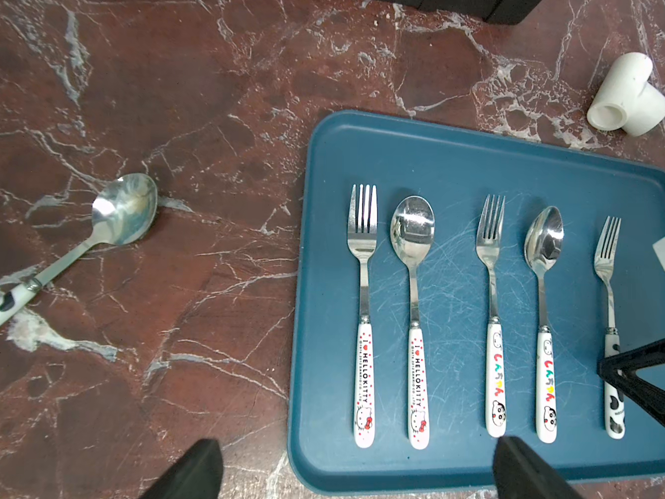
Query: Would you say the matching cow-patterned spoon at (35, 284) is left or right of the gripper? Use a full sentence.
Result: To bring the tool in line with the matching cow-patterned spoon at (35, 284), nudge it left.
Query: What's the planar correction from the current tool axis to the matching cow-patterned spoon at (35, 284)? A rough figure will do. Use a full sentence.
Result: To line the gripper up with the matching cow-patterned spoon at (35, 284) in its own frame, it should move 21 cm to the left and 2 cm down.
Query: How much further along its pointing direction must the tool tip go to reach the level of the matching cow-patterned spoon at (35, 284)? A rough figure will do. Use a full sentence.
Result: Counting only the direction the gripper points, the matching cow-patterned spoon at (35, 284) is ahead of the jaw tips by 12 cm.
